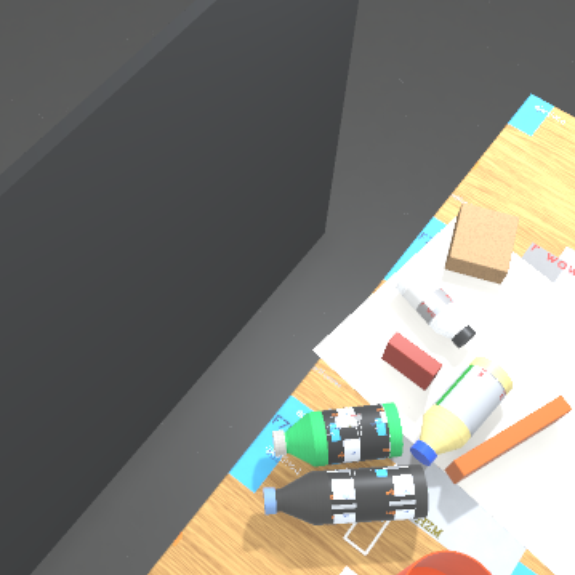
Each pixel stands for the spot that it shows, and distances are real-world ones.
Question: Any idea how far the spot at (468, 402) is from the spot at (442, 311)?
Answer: 12.8 centimetres

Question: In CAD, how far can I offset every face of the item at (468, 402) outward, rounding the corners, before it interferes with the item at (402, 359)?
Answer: 1.9 centimetres

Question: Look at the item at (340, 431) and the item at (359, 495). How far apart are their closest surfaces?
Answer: 0.6 centimetres

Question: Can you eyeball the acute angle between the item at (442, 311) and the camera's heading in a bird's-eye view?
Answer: 41 degrees

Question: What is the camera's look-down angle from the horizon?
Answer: 63 degrees

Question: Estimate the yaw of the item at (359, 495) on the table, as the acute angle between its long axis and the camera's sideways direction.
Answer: 5 degrees

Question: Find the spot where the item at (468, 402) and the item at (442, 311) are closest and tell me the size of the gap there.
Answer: 2.4 centimetres

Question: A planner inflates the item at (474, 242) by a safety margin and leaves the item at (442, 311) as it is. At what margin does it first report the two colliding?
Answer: 3.5 centimetres

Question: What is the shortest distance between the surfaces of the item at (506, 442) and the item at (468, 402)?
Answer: 0.9 centimetres

